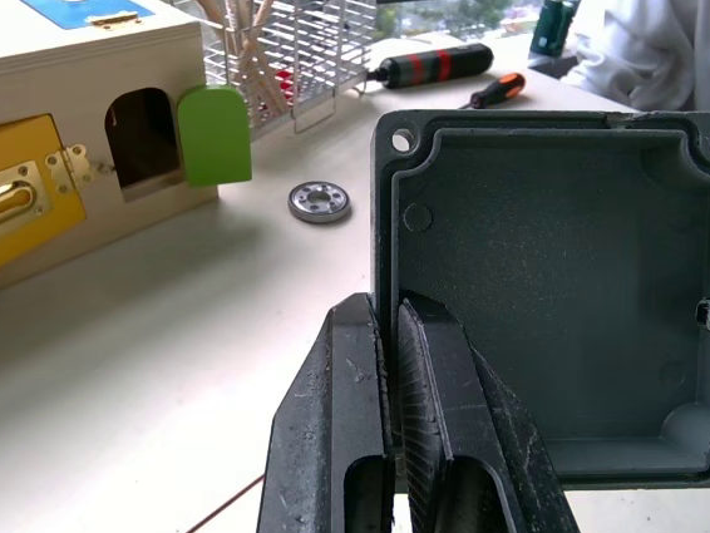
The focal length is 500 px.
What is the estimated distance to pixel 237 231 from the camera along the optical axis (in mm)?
371

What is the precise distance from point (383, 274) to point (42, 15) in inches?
12.36

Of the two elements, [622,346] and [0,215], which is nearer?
[622,346]

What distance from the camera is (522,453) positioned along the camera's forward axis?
0.06 meters

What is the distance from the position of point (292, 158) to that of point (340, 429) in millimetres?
408

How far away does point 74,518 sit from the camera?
215 millimetres

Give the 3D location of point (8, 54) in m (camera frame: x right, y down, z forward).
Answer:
(-0.174, -0.106, 0.239)

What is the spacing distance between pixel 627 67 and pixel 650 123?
744 millimetres

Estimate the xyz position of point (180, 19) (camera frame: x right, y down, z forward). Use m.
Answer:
(-0.106, -0.150, 0.294)

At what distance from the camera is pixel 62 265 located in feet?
1.06

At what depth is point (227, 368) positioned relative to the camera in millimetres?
282

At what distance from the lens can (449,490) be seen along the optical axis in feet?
0.20

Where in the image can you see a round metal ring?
[320,203]

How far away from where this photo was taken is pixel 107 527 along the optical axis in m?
0.21

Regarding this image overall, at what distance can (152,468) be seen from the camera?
23.6cm

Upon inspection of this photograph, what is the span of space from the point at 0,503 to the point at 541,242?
259 millimetres

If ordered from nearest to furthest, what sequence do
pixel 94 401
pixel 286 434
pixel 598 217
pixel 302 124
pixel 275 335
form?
pixel 286 434 < pixel 598 217 < pixel 94 401 < pixel 275 335 < pixel 302 124

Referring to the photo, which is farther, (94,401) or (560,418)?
(94,401)
